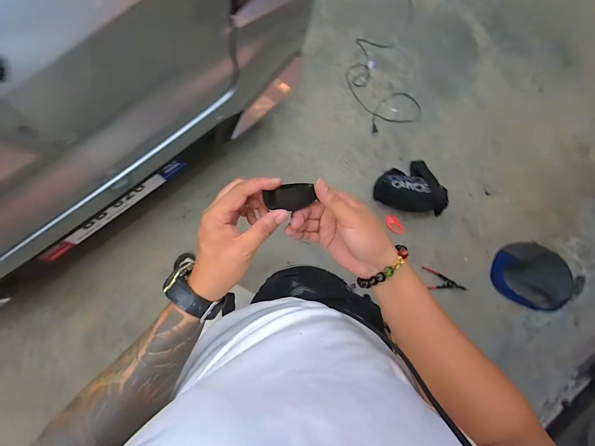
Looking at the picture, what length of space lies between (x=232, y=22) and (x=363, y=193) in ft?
3.117

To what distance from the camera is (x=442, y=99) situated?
1495mm

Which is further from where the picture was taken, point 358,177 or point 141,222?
point 358,177

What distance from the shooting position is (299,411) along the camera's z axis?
9.19 inches

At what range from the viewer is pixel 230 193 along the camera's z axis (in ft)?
1.113

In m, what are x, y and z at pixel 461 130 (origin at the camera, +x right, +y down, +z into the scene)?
(0.802, -0.454, 1.520)

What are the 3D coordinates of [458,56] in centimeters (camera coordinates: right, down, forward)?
(75.4, -78.1, 145.7)

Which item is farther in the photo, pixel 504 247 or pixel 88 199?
pixel 504 247

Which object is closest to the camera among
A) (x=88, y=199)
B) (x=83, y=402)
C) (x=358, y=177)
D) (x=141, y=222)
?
(x=83, y=402)

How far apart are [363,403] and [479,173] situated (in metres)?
1.576

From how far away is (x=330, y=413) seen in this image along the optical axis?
23.5 cm

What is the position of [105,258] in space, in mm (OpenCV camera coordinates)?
(-809, 150, 1307)

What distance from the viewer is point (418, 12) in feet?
4.885

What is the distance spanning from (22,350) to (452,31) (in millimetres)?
2375

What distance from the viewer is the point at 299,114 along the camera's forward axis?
1.422 metres

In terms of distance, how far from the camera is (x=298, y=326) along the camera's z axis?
1.216 ft

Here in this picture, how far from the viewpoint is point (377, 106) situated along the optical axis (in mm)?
1494

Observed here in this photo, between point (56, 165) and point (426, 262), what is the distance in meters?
1.461

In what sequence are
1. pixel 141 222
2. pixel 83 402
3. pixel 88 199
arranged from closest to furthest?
pixel 83 402 < pixel 88 199 < pixel 141 222

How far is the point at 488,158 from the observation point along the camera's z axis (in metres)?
1.498

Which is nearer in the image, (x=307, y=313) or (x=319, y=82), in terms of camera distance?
(x=307, y=313)

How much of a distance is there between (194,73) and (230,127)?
357mm

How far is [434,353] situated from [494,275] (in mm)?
1459
